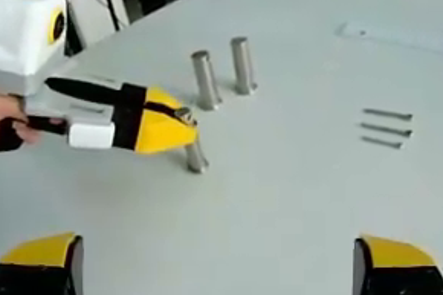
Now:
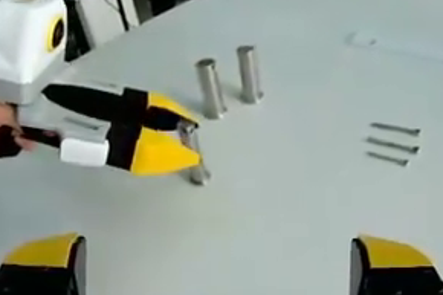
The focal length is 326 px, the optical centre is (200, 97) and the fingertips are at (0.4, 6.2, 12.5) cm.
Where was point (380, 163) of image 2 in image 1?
[373, 147]
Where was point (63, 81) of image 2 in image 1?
[62, 75]
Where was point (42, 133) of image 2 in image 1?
[48, 121]
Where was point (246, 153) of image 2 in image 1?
[242, 142]
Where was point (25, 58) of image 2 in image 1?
[28, 50]
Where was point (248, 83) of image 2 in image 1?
[242, 74]
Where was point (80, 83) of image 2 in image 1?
[78, 77]
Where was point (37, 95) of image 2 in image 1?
[40, 86]
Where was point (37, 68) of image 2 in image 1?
[39, 59]
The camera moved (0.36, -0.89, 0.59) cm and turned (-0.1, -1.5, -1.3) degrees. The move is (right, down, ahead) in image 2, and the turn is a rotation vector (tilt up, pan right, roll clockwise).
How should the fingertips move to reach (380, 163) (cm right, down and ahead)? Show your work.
In image 1: (373, 147)
Lens distortion: too large to triangulate
Depth by eye: about 24.9 cm
Right of the camera: about 15.6 cm
Down from the camera: about 5.8 cm
From the fingertips = (right, down, depth) - fingertips = (15.6, 5.8, 24.9) - (0.4, 6.2, 12.5) = (15.2, -0.4, 12.4) cm
If I closed now, would that point be between the fingertips? no
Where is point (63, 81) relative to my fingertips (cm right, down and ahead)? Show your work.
In image 1: (62, 75)
Lens distortion: too large to triangulate
Depth by eye: about 24.4 cm
Right of the camera: about -11.0 cm
Down from the camera: about -1.3 cm
From the fingertips = (right, down, depth) - fingertips = (-11.0, -1.3, 24.4) - (0.4, 6.2, 12.5) = (-11.4, -7.5, 11.9) cm
If I closed now, would that point be between the fingertips? no
